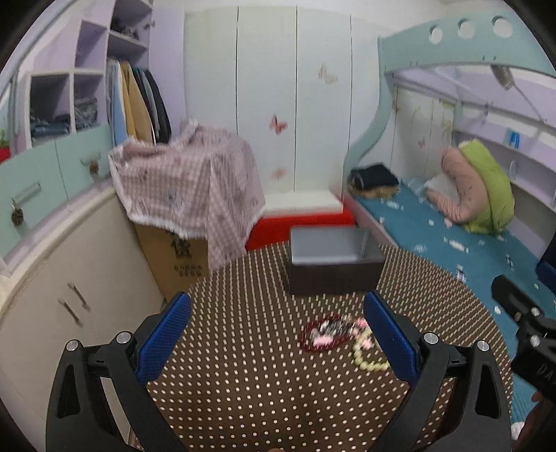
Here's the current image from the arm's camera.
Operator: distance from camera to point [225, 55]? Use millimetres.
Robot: Approx. 1020mm
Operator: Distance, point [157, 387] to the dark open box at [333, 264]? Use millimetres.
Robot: Approx. 286mm
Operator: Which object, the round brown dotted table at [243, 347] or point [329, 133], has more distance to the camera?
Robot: Point [329, 133]
